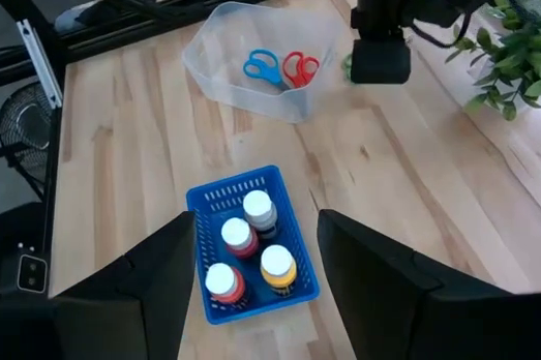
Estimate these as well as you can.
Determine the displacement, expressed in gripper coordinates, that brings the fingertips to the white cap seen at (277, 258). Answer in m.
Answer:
right 0.029 metres, then down 0.121 metres, then forward 0.156 metres
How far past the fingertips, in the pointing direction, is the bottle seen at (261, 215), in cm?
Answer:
about 19.3 centimetres
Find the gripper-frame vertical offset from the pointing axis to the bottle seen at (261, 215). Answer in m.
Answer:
down 0.098 metres
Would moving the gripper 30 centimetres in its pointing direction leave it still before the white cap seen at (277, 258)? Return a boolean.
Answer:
false
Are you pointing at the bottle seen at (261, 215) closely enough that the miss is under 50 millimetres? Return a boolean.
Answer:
false
